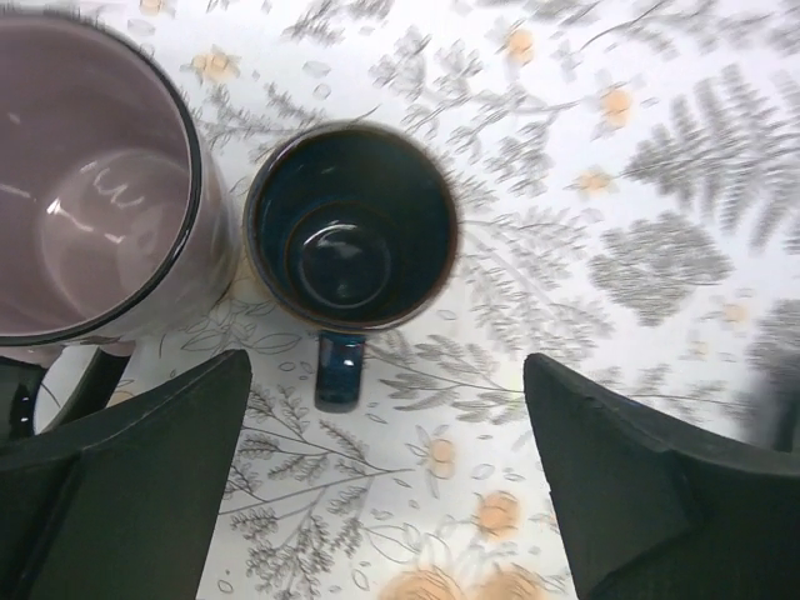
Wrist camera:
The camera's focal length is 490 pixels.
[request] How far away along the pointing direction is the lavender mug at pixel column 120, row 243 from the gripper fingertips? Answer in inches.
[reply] About 2.8in.
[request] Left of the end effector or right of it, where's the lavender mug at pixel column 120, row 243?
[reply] Left.
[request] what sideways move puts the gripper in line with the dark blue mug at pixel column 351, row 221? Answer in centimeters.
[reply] Left: 1.6cm.
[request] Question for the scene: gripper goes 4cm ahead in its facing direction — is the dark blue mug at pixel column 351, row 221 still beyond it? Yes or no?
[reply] Yes.
